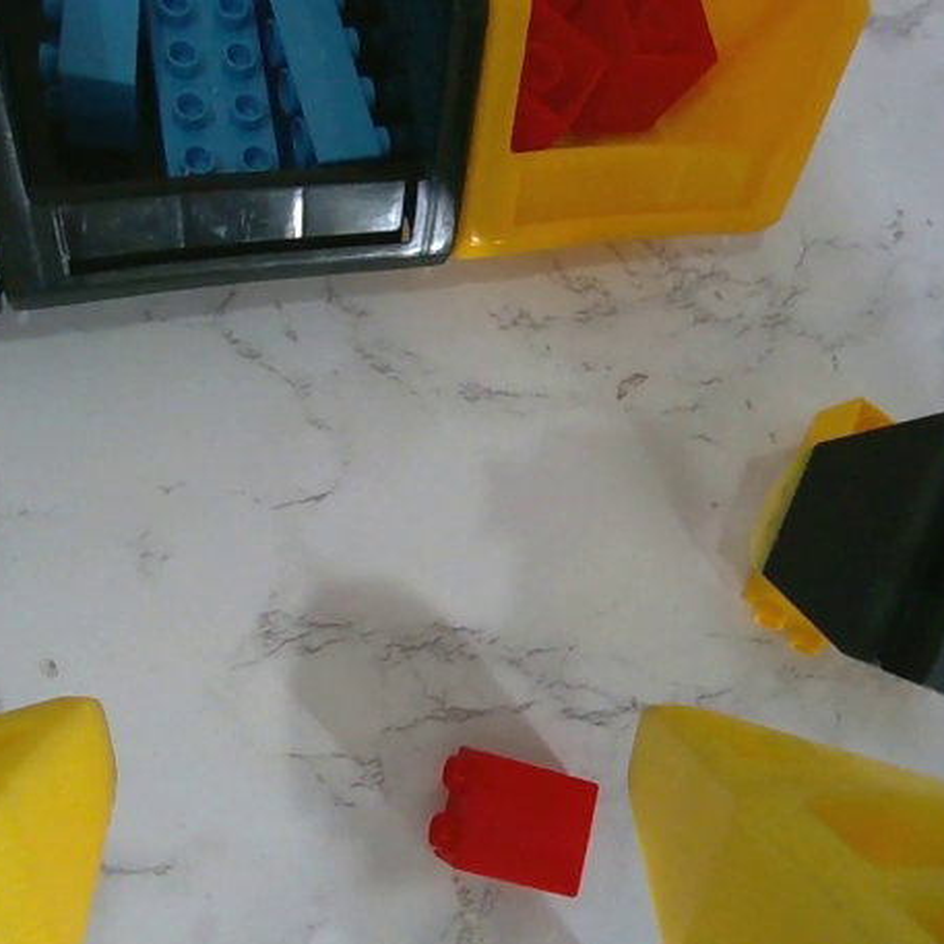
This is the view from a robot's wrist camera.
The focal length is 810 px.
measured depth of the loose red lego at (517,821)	22.0 cm
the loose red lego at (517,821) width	4.2 cm
